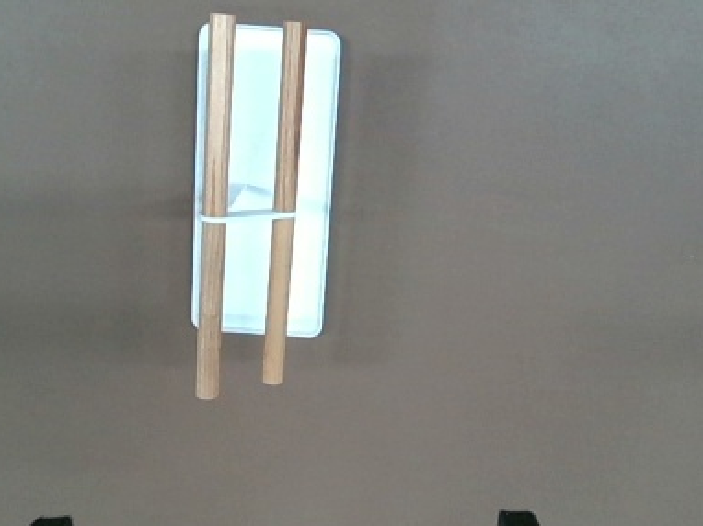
What's the distance from my viewpoint to the rack seen at (313, 159)? Round it.

roughly 55 cm

quick check: the spot at (243, 514) or the spot at (284, 247) closer to cam?

the spot at (284, 247)

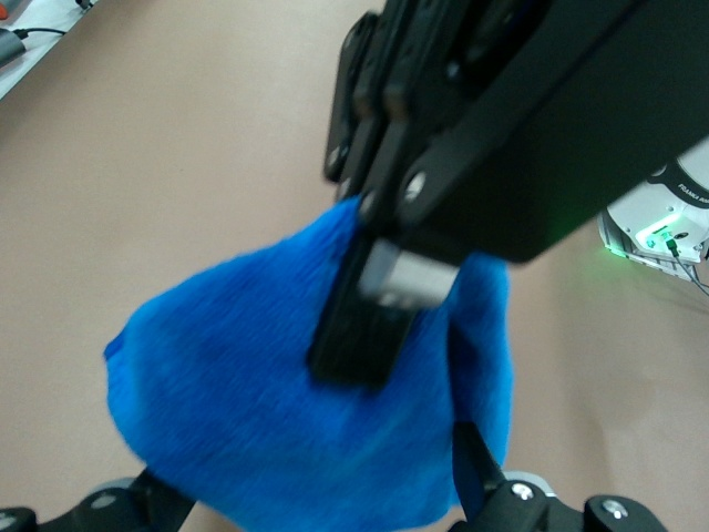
What's the distance from my viewpoint to the spot at (588, 241)? Round it.

roughly 80 cm

quick check: the spot at (626, 108) or the towel seen at (244, 421) closer to cam?

the spot at (626, 108)

